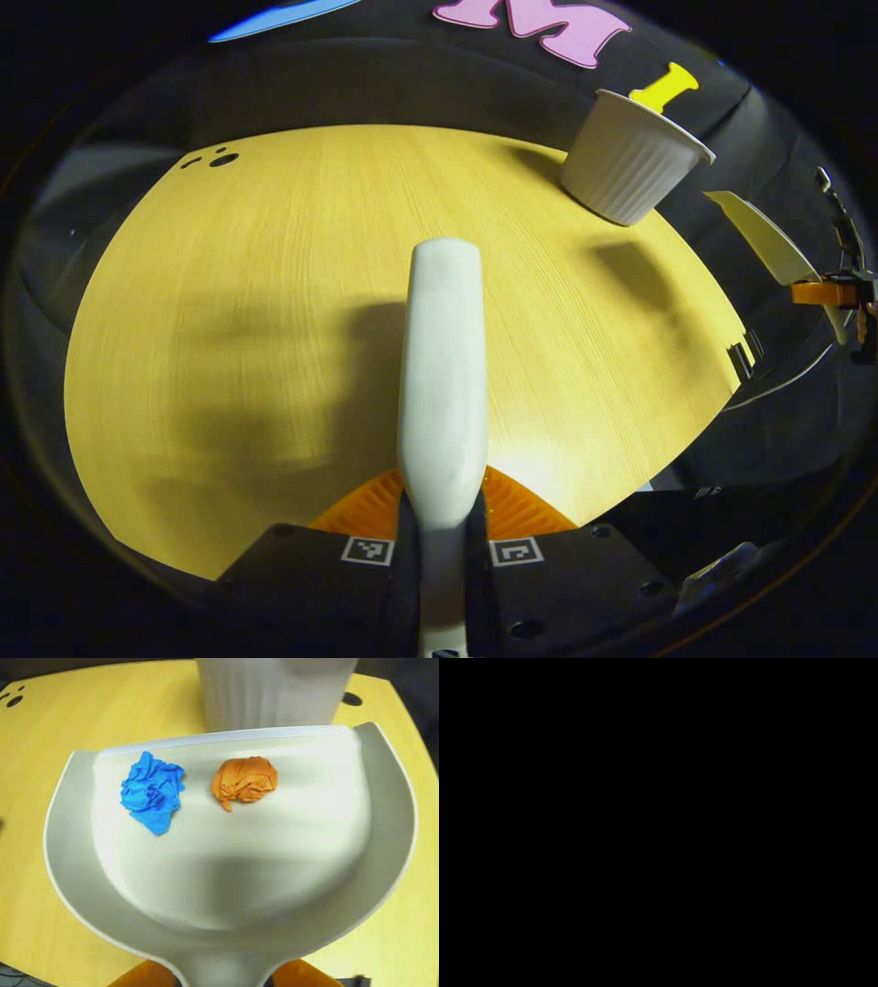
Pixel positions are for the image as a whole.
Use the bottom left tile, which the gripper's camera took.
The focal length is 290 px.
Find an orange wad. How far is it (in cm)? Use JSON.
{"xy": [245, 780], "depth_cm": 15.4}
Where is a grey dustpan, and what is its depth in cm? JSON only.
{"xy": [231, 878], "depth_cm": 14.9}
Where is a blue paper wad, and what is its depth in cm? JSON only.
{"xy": [154, 790], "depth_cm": 16.4}
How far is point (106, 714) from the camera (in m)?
0.316
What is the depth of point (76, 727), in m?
0.311
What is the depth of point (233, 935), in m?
0.133
